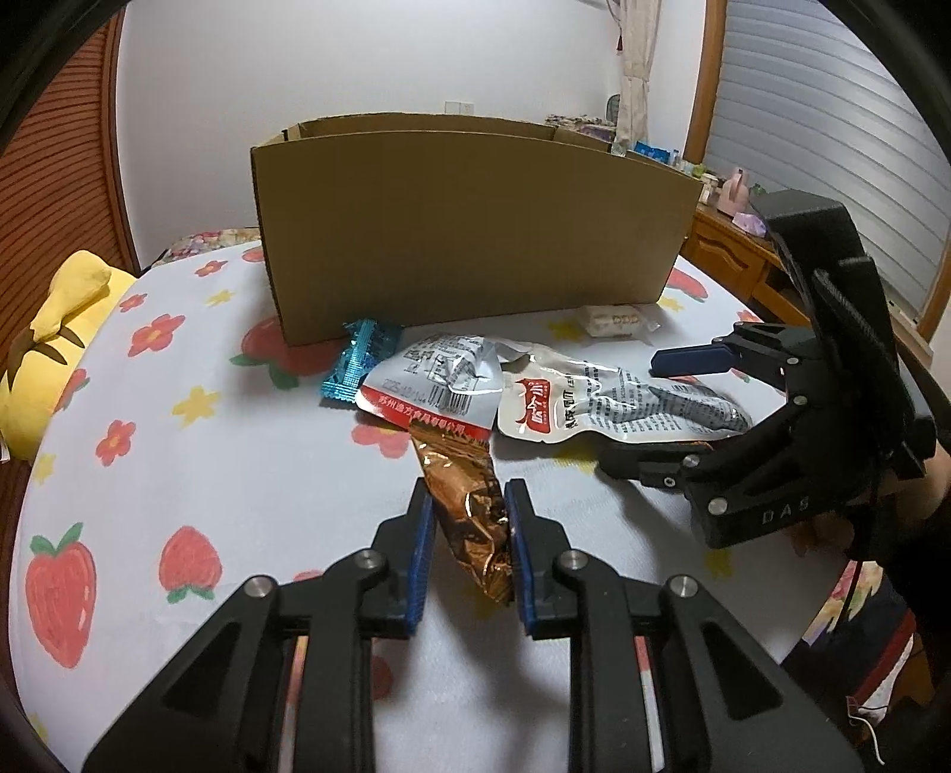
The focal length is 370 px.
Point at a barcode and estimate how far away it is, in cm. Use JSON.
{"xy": [454, 402], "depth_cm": 17.1}
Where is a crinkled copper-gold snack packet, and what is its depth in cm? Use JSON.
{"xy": [473, 512], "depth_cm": 10.5}
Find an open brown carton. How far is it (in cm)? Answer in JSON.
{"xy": [476, 238], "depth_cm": 19.4}
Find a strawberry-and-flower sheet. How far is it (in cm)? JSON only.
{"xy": [179, 452], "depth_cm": 14.1}
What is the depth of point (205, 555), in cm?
11.0
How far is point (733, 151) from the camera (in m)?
1.161
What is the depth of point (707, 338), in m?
0.271
